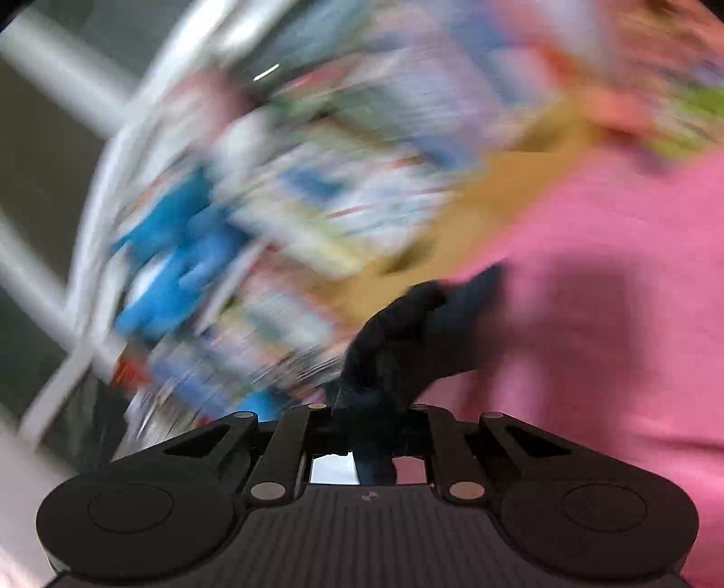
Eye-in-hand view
* **the spot at (330, 272) camera range:** 49.2cm
* **the spot at (221, 252) camera range:** 47.8cm
* **the spot at (287, 477) camera range:** 6.0cm
* **the pink blanket at (610, 316) camera range:** 20.5cm
* **the spot at (378, 532) camera range:** 4.6cm
* **the spot at (595, 385) camera range:** 18.9cm
